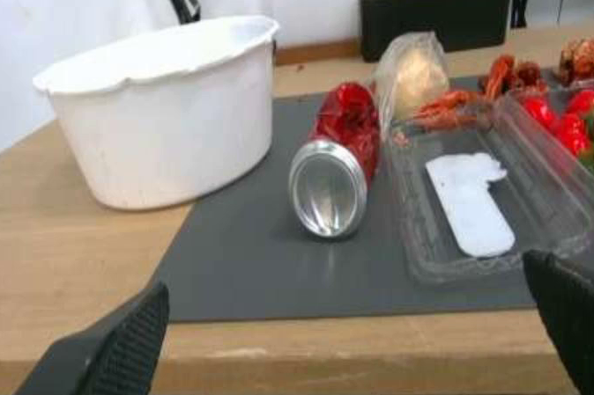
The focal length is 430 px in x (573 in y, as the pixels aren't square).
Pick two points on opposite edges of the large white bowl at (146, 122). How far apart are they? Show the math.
Real span ≈ 18.9 cm
Edges: (69, 146), (272, 84)
Span in pixels = sqrt((272 - 69)^2 + (146 - 84)^2) = 212 px
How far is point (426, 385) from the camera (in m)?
0.23
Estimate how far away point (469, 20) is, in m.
0.69
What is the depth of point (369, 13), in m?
0.69
